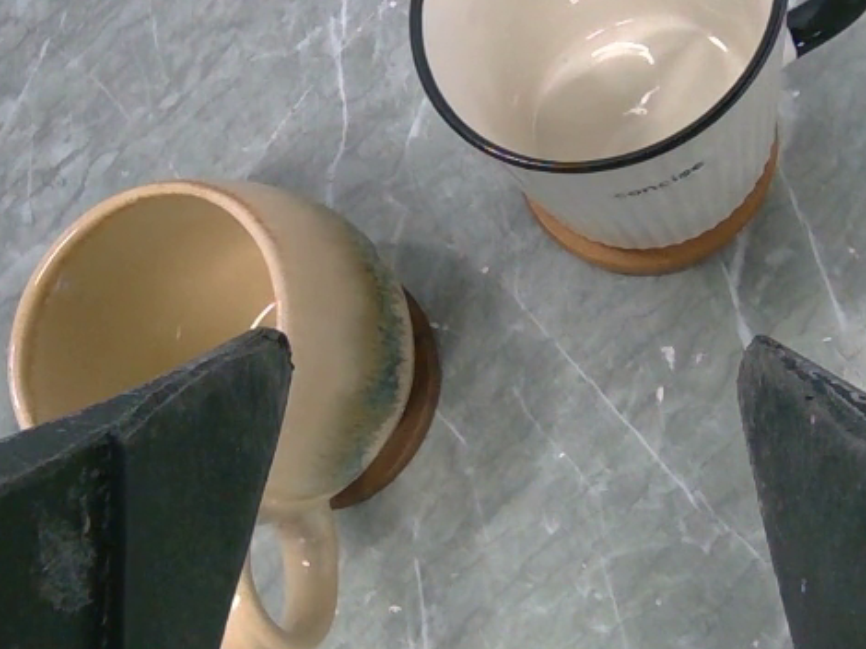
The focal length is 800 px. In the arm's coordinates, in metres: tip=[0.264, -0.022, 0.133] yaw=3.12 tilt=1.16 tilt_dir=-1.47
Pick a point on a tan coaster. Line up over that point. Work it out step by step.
Tan coaster: at (638, 262)
Spot straight below the gripper: (624, 395)
Gap right in the image ≈ 0.007 m
Gap up in the image ≈ 0.042 m
Image right, in the arm's axes = (cos(yaw), sin(yaw)) = (cos(3.12), sin(3.12)) = (-1.000, 0.022)
Image up, in the arm's axes = (-sin(yaw), cos(yaw)) = (-0.022, -1.000)
Move = gap right × image right + gap up × image up = 0.007 × (-1.000, 0.022) + 0.042 × (-0.022, -1.000) = (-0.008, -0.042) m
Target = tip + move = (0.264, -0.022) + (-0.008, -0.042) = (0.256, -0.064) m
Length of the move = √((-0.008)² + (-0.042)²) = 0.043 m
Lined up before the move (within 0.02 m)? 0.043 ≥ 0.02, so no
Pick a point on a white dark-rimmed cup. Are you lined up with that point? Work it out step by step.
White dark-rimmed cup: at (610, 32)
Spot straight below the gripper: (624, 395)
Gap right in the image ≈ 0.007 m
Gap up in the image ≈ 0.105 m
Image right, in the arm's axes = (cos(yaw), sin(yaw)) = (cos(3.12), sin(3.12)) = (-1.000, 0.022)
Image up, in the arm's axes = (-sin(yaw), cos(yaw)) = (-0.022, -1.000)
Move = gap right × image right + gap up × image up = 0.007 × (-1.000, 0.022) + 0.105 × (-0.022, -1.000) = (-0.009, -0.105) m
Target = tip + move = (0.264, -0.022) + (-0.009, -0.105) = (0.255, -0.127) m
Length of the move = √((-0.009)² + (-0.105)²) = 0.105 m
Lined up (within 0.02 m)? 0.105 ≥ 0.02, so no
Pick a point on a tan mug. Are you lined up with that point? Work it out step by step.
Tan mug: at (194, 262)
Spot straight below the gripper: (624, 395)
Gap right in the image ≈ -0.127 m
Gap up in the image ≈ 0.038 m
Image right, in the arm's axes = (cos(yaw), sin(yaw)) = (cos(3.12), sin(3.12)) = (-1.000, 0.022)
Image up, in the arm's axes = (-sin(yaw), cos(yaw)) = (-0.022, -1.000)
Move = gap right × image right + gap up × image up = -0.127 × (-1.000, 0.022) + 0.038 × (-0.022, -1.000) = (0.126, -0.041) m
Target = tip + move = (0.264, -0.022) + (0.126, -0.041) = (0.390, -0.063) m
Length of the move = √(0.126² + (-0.041)²) = 0.133 m
Lined up (within 0.02 m)? 0.133 ≥ 0.02, so no
